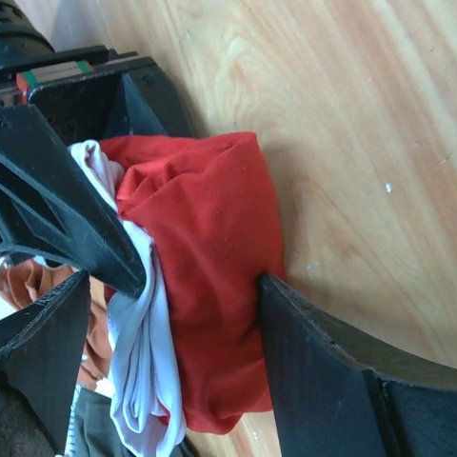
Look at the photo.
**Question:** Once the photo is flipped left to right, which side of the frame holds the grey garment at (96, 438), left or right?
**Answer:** Right.

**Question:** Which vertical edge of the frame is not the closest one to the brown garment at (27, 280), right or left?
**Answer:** Right.

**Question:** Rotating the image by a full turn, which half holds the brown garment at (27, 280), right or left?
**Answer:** Left.

